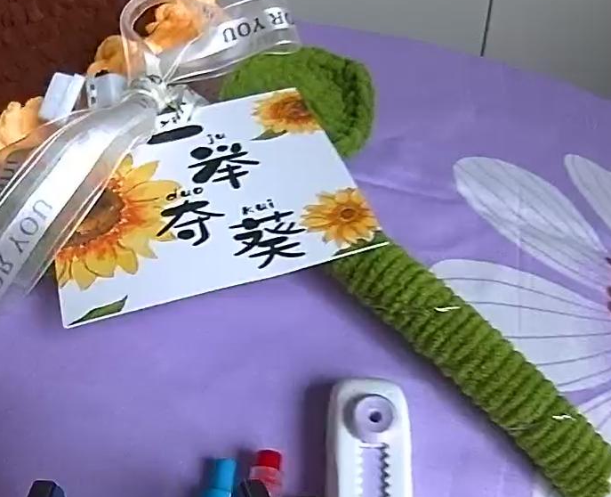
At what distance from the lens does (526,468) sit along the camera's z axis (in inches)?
6.34

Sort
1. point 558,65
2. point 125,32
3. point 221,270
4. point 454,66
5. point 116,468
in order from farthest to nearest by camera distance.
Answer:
point 558,65 → point 454,66 → point 125,32 → point 221,270 → point 116,468

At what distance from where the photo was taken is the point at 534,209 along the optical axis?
0.25 meters

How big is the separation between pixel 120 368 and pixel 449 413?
111mm

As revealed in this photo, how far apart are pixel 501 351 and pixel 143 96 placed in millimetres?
152

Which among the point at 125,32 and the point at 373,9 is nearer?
the point at 125,32

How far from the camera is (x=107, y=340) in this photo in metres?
0.18

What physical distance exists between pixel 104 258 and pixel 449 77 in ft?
0.82

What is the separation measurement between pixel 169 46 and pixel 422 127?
133 mm

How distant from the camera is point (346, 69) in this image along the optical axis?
0.27m

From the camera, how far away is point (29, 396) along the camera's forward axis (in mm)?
160

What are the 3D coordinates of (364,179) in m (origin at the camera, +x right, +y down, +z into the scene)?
(0.027, -0.031, 0.248)

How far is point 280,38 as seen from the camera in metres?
0.24

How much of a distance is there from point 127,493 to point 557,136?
29.3 cm

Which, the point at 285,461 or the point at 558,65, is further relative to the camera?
the point at 558,65

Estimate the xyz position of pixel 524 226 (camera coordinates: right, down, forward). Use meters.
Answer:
(0.102, -0.014, 0.240)

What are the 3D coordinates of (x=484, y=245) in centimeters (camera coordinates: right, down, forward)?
(7.7, -0.4, 22.8)

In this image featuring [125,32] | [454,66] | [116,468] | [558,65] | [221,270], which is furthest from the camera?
[558,65]

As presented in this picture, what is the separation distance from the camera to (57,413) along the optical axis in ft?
0.52

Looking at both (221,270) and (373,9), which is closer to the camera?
(221,270)

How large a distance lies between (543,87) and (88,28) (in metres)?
0.28

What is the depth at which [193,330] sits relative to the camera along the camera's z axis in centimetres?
18.4

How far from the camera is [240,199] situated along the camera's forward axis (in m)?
0.19
